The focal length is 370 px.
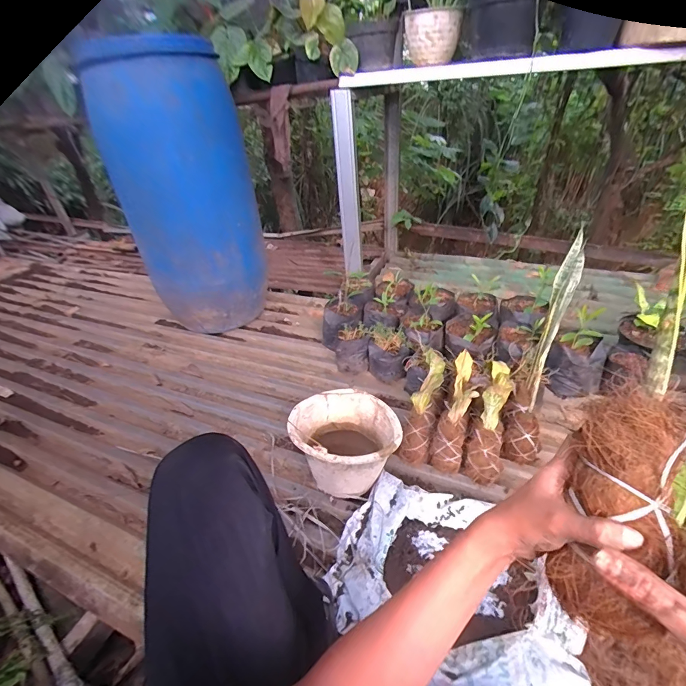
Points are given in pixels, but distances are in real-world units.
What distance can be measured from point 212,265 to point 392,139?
1.017 m

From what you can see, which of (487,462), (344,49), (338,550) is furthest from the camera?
(344,49)

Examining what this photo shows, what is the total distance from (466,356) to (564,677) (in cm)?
65.4

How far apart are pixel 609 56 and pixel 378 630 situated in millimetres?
1325

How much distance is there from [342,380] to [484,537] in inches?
35.31

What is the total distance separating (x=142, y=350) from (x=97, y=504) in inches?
24.83

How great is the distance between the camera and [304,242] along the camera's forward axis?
2.198 metres

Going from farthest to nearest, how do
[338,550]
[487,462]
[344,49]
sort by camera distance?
[344,49] > [487,462] > [338,550]

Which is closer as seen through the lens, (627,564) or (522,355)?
(627,564)

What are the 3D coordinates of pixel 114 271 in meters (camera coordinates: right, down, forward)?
(-1.305, -0.409, 2.127)

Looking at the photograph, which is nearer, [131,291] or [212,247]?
[212,247]

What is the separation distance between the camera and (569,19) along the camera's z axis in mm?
909

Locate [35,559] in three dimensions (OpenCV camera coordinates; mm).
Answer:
(-654, 461, 792)

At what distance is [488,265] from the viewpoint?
5.803ft

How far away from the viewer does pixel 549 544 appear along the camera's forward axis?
0.309m

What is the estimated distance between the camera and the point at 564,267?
0.852m

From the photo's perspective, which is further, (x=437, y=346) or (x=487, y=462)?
(x=437, y=346)

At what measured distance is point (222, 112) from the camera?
120.8cm

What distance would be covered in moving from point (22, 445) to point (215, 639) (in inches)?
41.60

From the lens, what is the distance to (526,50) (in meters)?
0.967

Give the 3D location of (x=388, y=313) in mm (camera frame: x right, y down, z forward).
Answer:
(153, -98, 1258)

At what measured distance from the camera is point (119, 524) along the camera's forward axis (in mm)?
850

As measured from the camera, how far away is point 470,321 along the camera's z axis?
3.851 feet
